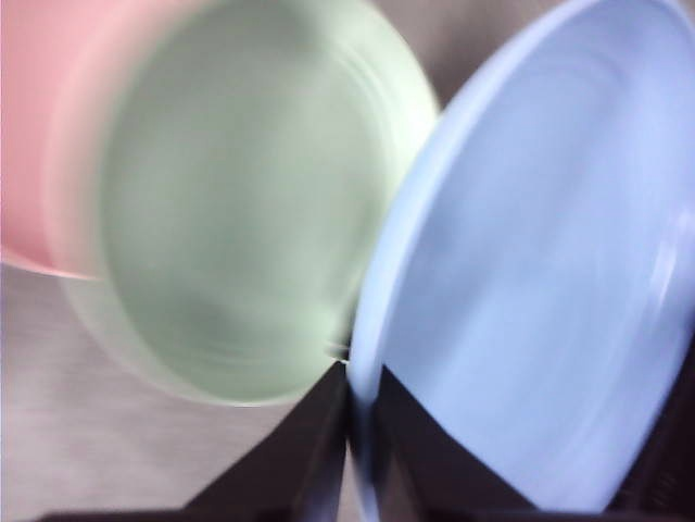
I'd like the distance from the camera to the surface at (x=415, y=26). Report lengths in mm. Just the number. 337
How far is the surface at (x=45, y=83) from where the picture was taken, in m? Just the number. 0.270
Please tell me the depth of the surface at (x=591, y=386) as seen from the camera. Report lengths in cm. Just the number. 22.2
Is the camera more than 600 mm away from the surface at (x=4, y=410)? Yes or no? no
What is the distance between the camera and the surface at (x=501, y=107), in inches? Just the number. 5.6
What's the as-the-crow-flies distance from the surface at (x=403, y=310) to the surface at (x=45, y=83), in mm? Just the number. 250
